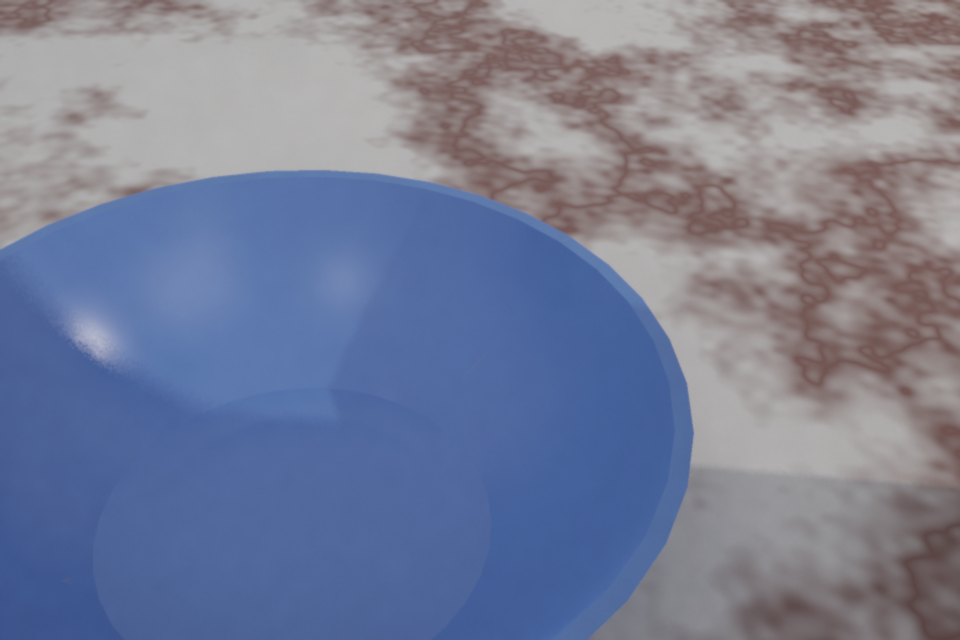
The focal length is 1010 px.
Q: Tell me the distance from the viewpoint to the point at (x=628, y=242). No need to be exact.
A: Approx. 27 cm.
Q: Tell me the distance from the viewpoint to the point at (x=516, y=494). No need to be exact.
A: Approx. 19 cm.
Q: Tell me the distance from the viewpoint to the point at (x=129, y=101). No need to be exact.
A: Approx. 33 cm.
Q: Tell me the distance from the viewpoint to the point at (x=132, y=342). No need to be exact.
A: Approx. 21 cm.
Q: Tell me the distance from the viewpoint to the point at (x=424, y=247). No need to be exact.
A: Approx. 22 cm.
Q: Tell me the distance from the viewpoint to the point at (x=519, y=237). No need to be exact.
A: Approx. 21 cm.
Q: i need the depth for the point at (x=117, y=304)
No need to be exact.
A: Approx. 20 cm.
